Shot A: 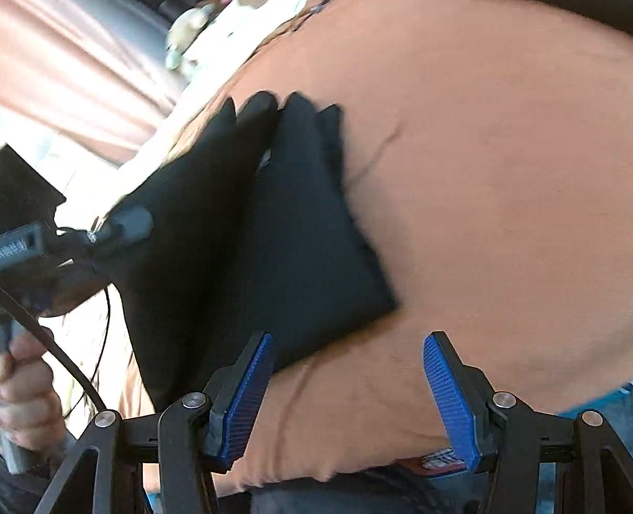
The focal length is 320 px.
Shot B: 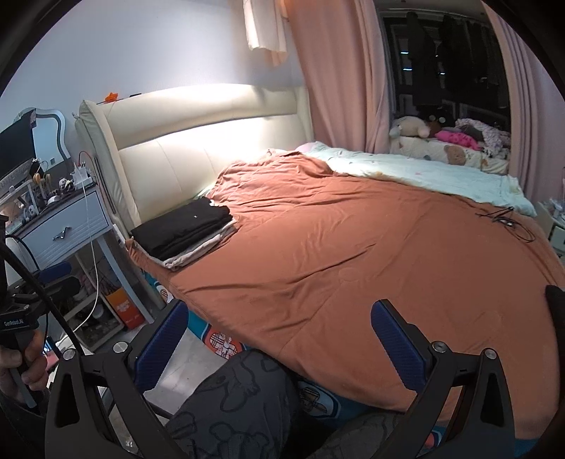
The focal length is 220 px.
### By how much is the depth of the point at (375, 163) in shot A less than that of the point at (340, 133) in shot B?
127.0 centimetres

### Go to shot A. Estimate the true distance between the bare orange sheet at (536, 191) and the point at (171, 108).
Around 168.2 centimetres

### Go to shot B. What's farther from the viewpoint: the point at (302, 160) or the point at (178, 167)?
The point at (302, 160)

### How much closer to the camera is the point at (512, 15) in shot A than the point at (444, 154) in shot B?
100.8 centimetres

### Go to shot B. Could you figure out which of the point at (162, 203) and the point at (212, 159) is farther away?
The point at (212, 159)

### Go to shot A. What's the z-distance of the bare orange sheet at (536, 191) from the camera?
Around 14.5 centimetres

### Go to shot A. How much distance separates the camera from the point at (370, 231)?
Around 20.8 centimetres

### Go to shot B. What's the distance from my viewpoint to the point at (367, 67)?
Around 106.0 centimetres

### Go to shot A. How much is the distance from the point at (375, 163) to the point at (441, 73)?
Around 10.0 centimetres

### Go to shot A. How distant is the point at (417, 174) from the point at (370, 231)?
Around 4.9 centimetres

